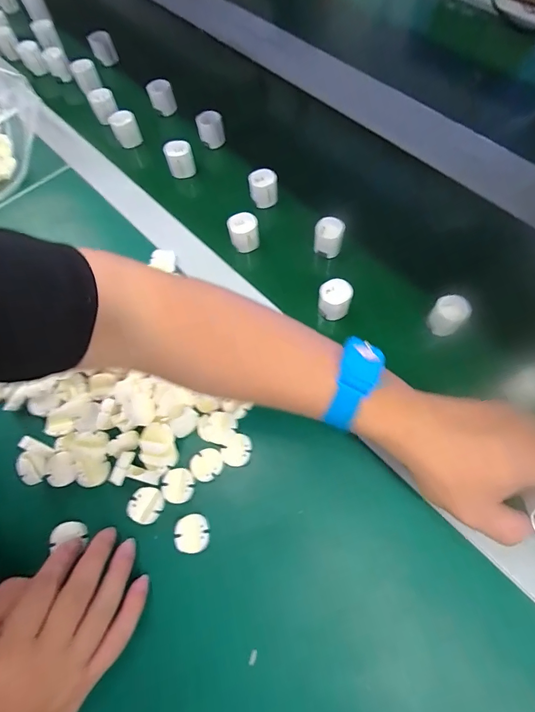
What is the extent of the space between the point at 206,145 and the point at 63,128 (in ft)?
0.68

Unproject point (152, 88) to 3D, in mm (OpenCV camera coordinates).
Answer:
(-160, -373, 518)

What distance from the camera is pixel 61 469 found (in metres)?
0.35

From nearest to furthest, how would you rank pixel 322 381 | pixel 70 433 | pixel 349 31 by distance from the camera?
pixel 322 381
pixel 70 433
pixel 349 31

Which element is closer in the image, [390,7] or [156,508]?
[156,508]

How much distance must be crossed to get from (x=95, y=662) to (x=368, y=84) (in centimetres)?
76.2

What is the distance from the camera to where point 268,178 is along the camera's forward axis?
461mm

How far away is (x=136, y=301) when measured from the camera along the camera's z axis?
0.25 m

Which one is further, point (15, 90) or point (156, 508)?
point (15, 90)

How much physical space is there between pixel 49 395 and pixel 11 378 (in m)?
0.14

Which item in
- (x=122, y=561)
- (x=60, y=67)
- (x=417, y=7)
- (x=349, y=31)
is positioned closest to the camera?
(x=122, y=561)

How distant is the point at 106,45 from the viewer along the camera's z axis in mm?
592

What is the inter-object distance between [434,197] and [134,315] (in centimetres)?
78.1

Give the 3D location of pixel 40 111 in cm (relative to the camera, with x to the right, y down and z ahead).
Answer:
(-31.3, -34.0, 52.7)

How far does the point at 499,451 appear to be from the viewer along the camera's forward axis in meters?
0.23

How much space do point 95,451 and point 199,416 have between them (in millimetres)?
92

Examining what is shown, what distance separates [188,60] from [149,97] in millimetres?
479

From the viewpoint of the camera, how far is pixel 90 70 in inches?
21.61

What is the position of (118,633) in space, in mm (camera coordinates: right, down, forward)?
(-104, 196, 293)

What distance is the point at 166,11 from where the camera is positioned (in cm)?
73.2

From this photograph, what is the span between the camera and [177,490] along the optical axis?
13.48 inches

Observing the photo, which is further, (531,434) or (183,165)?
(183,165)

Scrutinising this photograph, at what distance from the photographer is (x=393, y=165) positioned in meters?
0.75
